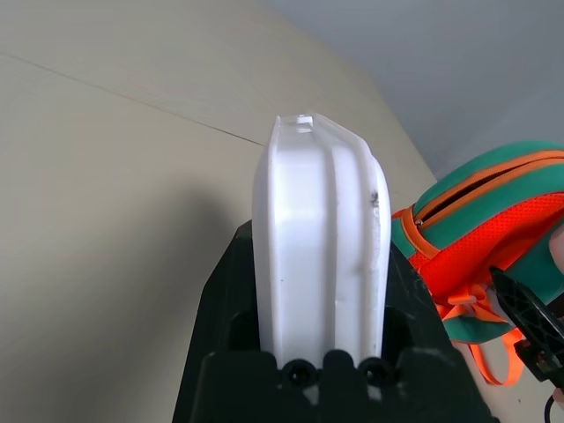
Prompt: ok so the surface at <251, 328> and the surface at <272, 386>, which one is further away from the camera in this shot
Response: the surface at <251, 328>

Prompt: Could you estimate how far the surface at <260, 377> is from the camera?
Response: 6.3 centimetres

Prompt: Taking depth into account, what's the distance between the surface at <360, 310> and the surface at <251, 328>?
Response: 2.6 centimetres

